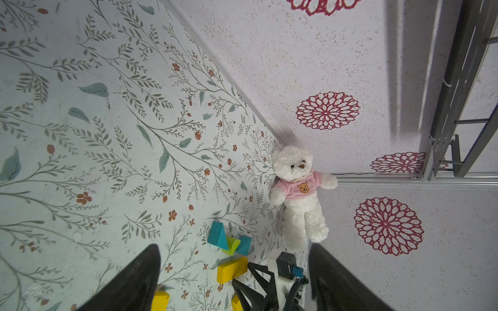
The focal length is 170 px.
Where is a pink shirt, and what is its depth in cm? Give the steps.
Position in the image: (299, 189)
Endpoints: (282, 190), (321, 181)
Apparent span = √((321 − 282)² + (190 − 181)²) = 40 px
Actual span ≈ 13.5 cm
Distance = focal length × actual span / apparent span = 170 × 13.5 / 40 = 57.4 cm
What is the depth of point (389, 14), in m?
0.295
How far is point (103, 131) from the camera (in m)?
0.242
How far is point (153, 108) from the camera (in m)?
0.299
